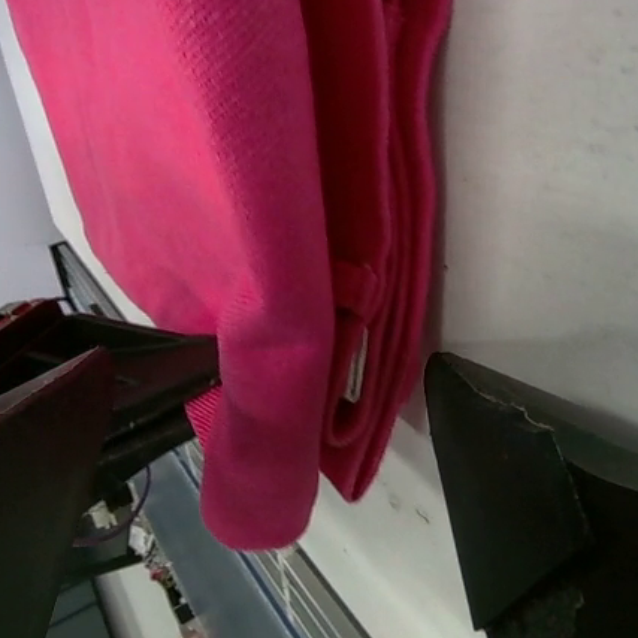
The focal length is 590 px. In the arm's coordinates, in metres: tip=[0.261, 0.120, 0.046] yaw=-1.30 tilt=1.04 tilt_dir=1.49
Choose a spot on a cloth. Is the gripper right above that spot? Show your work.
Cloth: at (229, 78)
Going straight down, the gripper lands at: (270, 365)
Gap right in the image ~ 0.015 m, after correcting for the viewing angle (in raw pixels, the point is left of the landing spot)
Gap up in the image ~ 0.075 m
Image right, in the arm's axes = (cos(yaw), sin(yaw)) = (cos(-1.30), sin(-1.30)) = (0.267, -0.964)
Image up, in the arm's axes = (-sin(yaw), cos(yaw)) = (0.964, 0.267)
Move = gap right * image right + gap up * image up = 0.015 * (0.267, -0.964) + 0.075 * (0.964, 0.267) = (0.076, 0.006) m
Goal = tip + move = (0.261, 0.120) + (0.076, 0.006) = (0.337, 0.126) m
Distance to move = sqrt(0.076**2 + 0.006**2) = 0.076 m
Lined up (within 0.02 m)? 0.076 >= 0.02, so no
